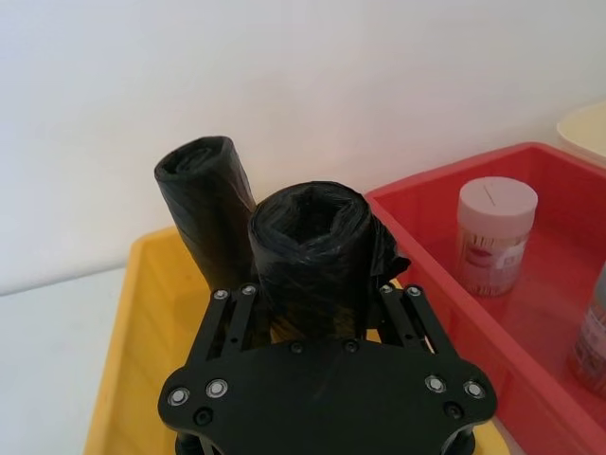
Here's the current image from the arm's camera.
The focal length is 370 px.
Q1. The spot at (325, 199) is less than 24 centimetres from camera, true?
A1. yep

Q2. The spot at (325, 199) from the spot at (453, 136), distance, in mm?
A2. It's about 320 millimetres.

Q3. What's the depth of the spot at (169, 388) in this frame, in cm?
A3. It's 10.5 centimetres away.

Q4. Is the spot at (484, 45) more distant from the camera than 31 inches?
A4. nope

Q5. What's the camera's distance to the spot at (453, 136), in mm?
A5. Close to 411 millimetres.

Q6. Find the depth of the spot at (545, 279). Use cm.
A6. The spot at (545, 279) sits about 29.6 centimetres away.

